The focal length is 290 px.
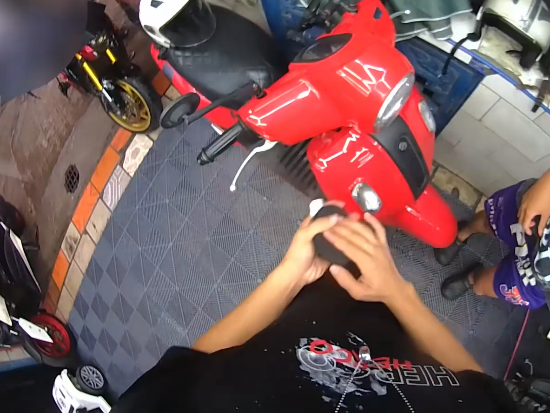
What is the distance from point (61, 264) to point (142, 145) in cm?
151.4

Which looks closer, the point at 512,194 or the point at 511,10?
the point at 511,10

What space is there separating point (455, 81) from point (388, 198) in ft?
1.721

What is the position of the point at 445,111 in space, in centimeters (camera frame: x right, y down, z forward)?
(73.9, -40.9, 104.0)

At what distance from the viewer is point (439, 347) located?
36.7 centimetres

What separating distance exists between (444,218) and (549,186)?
48.3cm

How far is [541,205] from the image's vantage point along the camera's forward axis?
0.444 meters

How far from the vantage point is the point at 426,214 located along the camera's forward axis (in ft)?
2.956

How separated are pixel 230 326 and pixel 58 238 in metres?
2.735

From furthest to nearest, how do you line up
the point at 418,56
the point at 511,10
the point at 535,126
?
the point at 418,56 → the point at 535,126 → the point at 511,10

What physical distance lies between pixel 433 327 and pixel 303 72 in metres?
0.518

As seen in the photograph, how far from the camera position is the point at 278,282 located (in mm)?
440

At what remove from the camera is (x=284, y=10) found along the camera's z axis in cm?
115.9

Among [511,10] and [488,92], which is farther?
[488,92]

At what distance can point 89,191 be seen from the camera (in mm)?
2084

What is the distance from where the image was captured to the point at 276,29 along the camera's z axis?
1.318 m

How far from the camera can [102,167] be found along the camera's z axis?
206.2 cm

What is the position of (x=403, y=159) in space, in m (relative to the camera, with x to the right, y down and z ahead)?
(0.321, -0.115, 0.662)

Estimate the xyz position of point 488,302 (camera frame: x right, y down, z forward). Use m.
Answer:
(1.123, 0.561, 1.179)

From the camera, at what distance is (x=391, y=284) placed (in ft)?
1.367

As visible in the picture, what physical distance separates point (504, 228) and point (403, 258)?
0.775 metres

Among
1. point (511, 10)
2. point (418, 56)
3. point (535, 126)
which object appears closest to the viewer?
point (511, 10)
